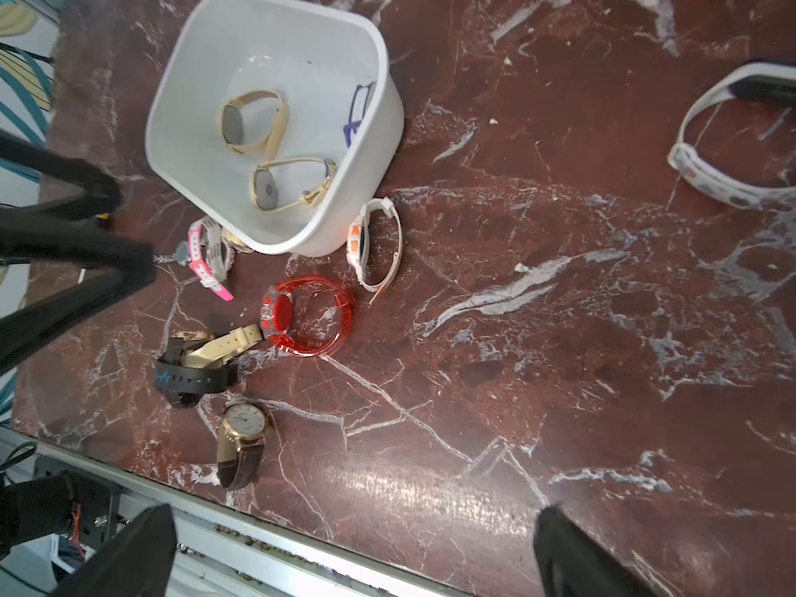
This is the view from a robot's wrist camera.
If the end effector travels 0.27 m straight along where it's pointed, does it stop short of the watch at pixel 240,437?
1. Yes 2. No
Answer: 2
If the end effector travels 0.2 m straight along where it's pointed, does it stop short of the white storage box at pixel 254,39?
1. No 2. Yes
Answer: 2
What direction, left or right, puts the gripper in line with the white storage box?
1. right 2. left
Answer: 2
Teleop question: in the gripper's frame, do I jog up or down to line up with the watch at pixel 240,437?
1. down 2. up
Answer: 1
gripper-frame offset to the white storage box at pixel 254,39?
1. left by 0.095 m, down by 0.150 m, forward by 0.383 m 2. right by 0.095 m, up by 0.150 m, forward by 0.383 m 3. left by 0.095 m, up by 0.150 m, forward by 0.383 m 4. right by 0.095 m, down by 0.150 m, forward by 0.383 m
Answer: 3
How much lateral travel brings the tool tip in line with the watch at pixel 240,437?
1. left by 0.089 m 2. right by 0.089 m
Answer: 1
